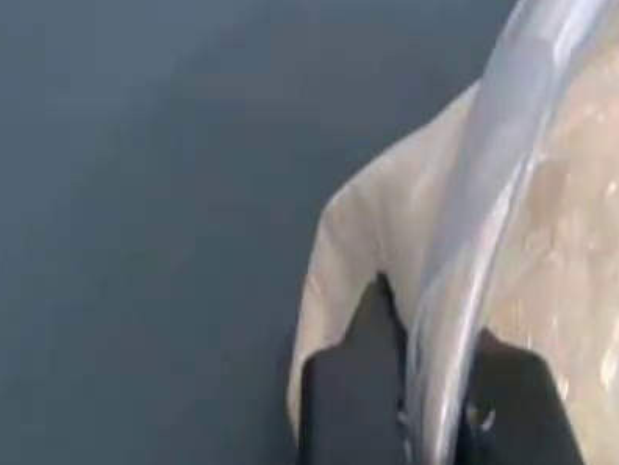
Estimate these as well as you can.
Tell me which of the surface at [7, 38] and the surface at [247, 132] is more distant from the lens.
The surface at [247, 132]
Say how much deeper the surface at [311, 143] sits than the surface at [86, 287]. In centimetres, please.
6.4 centimeters
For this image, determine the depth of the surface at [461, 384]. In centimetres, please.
11.5 centimeters
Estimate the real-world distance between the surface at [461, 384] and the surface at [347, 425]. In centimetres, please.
1.8 centimeters
